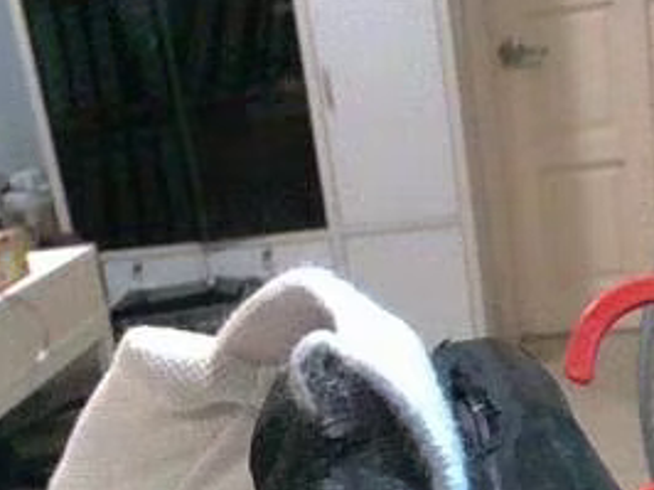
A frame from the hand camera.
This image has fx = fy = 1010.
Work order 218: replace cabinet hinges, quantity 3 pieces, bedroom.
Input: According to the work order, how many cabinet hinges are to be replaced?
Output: 3 pieces
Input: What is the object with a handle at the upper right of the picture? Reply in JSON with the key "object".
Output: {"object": "door"}
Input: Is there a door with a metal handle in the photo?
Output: Yes, there is.
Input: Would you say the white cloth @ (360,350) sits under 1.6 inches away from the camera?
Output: no
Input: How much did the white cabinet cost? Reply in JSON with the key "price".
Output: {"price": "can't tell from the photo"}
